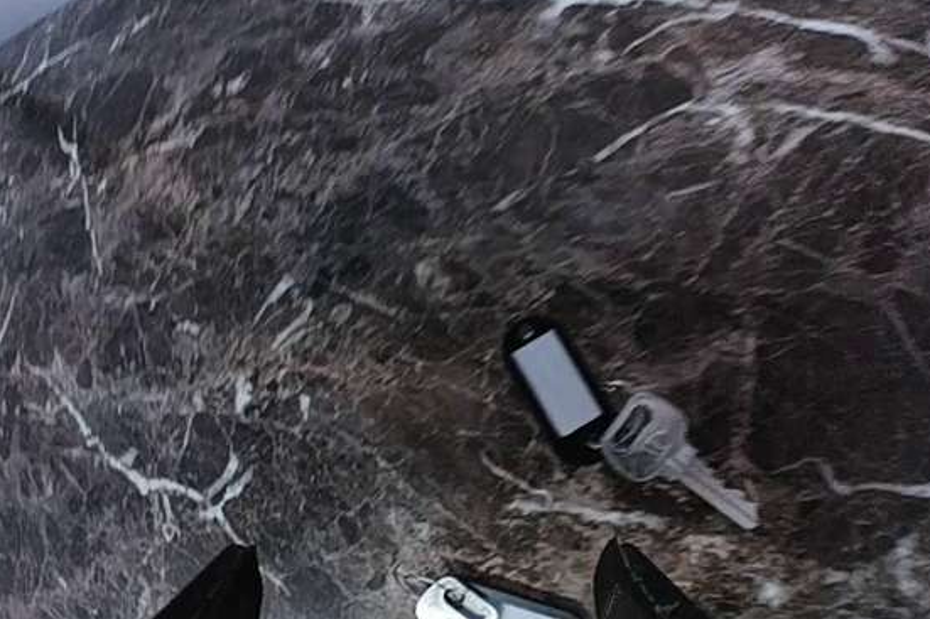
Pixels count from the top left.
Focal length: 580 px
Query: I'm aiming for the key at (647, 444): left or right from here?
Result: right
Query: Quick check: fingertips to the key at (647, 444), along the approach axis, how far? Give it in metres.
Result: 0.057 m
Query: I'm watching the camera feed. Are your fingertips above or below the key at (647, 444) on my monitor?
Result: below
